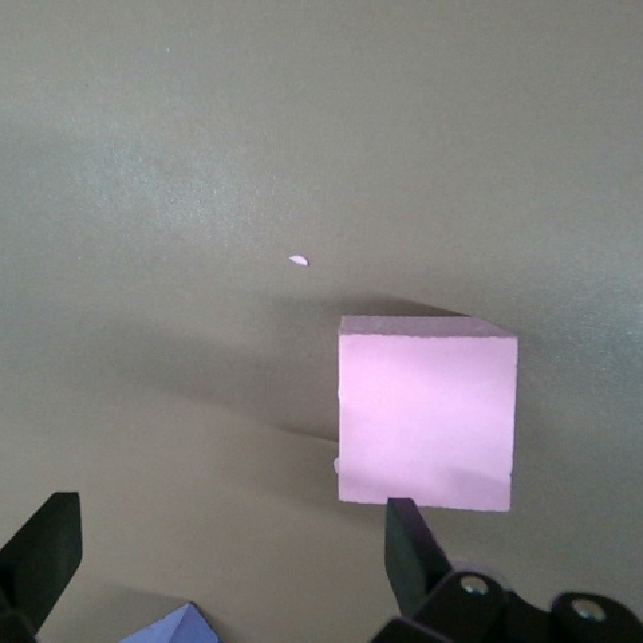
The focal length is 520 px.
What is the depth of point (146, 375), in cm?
26.0
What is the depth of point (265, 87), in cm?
23.0
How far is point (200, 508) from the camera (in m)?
0.265
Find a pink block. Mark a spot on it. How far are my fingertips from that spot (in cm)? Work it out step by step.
Where the fingertips would meet: pixel (234, 523), depth ≈ 16.4 cm
Pink block: pixel (427, 382), depth ≈ 17.7 cm
Forward = object depth - fingertip depth = 17.7 - 16.4 = 1.3 cm
Right of the fingertips ≈ 6.5 cm
Down from the fingertips ≈ -4.3 cm
Straight-line distance = √(forward² + right² + down²) = √(1.3² + 6.5² + (-4.3)²) = 7.9 cm
